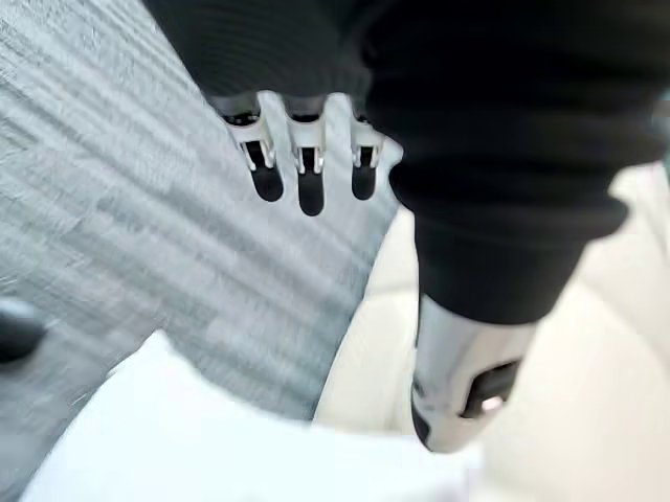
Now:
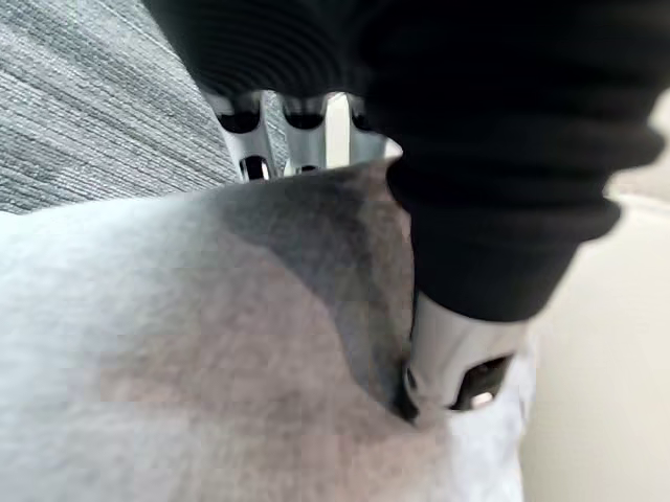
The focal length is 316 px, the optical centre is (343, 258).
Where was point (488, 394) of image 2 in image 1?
on the gripper
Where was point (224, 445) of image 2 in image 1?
out of view
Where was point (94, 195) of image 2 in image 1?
[239, 351]
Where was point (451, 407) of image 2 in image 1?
on the gripper
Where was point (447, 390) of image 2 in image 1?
on the gripper
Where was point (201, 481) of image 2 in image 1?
out of view
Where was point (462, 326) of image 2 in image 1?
on the gripper
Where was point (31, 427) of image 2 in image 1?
out of view
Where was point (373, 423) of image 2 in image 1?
out of view
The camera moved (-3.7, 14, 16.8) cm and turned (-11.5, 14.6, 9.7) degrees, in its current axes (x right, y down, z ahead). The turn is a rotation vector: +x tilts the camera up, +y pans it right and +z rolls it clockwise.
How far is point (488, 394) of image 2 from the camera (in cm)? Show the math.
Match in image 1: it moves with the camera, so can't triangulate
Estimated depth ≈ 8.4 cm
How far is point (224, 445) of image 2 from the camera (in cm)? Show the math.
Match in image 1: out of view, so can't triangulate
Estimated depth ≈ 8.4 cm
